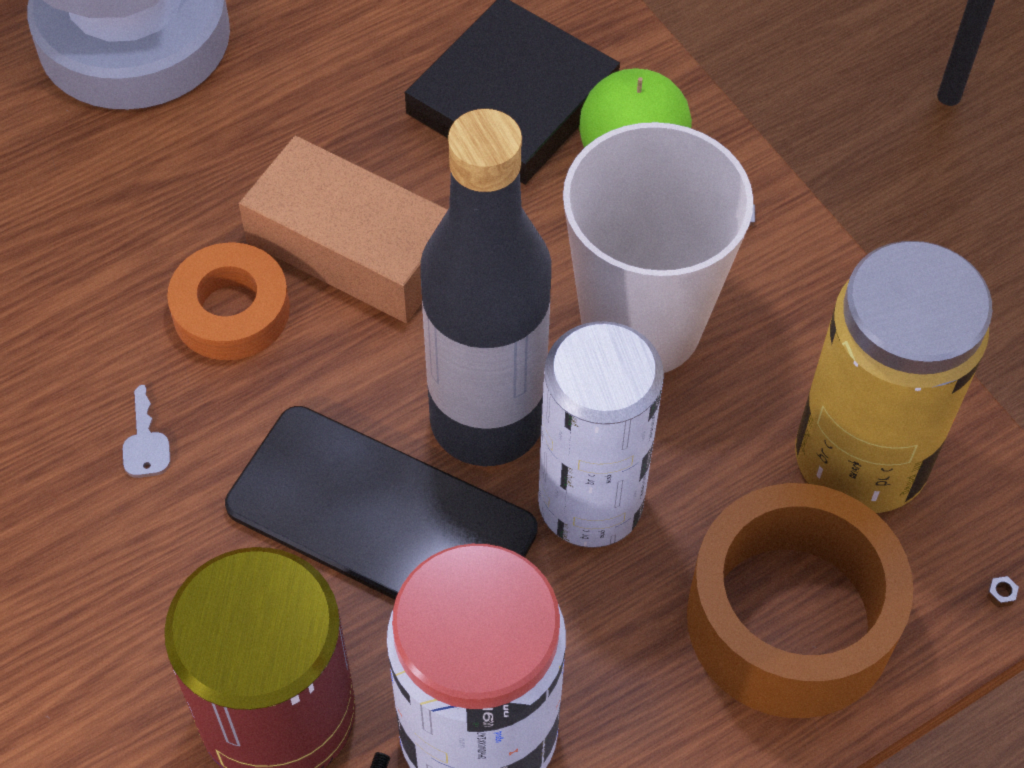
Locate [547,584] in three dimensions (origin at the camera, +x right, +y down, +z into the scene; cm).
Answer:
(1.5, 8.3, 74.3)

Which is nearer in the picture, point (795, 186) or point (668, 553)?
point (668, 553)

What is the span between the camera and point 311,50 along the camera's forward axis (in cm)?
106.3

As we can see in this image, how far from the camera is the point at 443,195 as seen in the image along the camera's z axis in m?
1.009

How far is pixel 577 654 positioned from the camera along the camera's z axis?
2.852 feet

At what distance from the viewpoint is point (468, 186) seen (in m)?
0.745

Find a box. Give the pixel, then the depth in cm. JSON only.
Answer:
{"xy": [513, 80], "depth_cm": 102.5}

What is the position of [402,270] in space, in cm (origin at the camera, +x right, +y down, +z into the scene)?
(-5.7, -5.9, 93.7)

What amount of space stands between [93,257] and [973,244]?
1.258 metres

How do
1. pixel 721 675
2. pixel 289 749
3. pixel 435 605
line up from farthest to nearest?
pixel 721 675 → pixel 289 749 → pixel 435 605

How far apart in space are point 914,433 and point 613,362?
0.150 meters

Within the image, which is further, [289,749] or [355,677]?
[355,677]

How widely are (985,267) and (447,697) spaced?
1397 mm

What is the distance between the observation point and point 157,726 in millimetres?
849

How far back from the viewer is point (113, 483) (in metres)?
0.915

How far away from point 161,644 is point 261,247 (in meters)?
0.234

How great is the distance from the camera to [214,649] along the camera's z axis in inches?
29.59

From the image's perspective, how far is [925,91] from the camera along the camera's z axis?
2108mm
